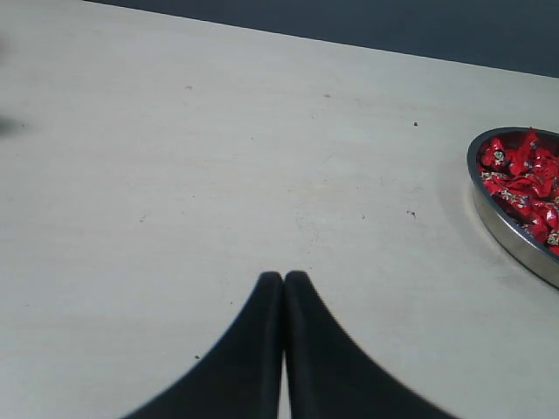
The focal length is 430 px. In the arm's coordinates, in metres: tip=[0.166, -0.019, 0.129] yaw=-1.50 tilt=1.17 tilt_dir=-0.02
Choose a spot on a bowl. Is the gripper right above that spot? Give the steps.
Bowl: pixel (507, 231)
Spot straight below the gripper: below the image
Gap right in the image ≈ 0.227 m
Gap up in the image ≈ 0.180 m
Image right, in the arm's axes = (cos(yaw), sin(yaw)) = (cos(-1.50), sin(-1.50)) = (0.071, -0.997)
Image up, in the arm's axes = (-sin(yaw), cos(yaw)) = (0.997, 0.071)
Move = gap right × image right + gap up × image up = 0.227 × (0.071, -0.997) + 0.180 × (0.997, 0.071) = (0.196, -0.214) m
Goal = tip + move = (0.166, -0.019) + (0.196, -0.214) = (0.362, -0.233) m
Length of the move = √(0.196² + (-0.214)²) = 0.290 m
Lined up (within 0.02 m)? 0.290 ≥ 0.02, so no
